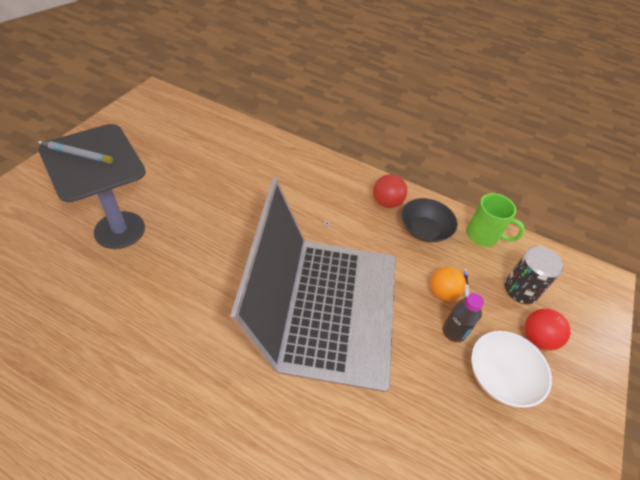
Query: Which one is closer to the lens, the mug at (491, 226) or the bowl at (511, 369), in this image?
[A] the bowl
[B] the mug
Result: [A]
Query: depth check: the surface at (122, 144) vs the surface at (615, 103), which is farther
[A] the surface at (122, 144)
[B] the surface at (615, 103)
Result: [B]
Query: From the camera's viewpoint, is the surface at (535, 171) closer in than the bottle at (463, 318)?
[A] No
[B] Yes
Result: [A]
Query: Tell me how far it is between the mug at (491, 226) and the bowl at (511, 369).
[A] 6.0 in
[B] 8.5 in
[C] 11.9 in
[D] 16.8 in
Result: [C]
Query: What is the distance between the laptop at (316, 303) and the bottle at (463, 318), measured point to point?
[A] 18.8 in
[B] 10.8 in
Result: [B]
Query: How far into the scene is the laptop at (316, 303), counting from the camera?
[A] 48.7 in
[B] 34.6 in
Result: [B]
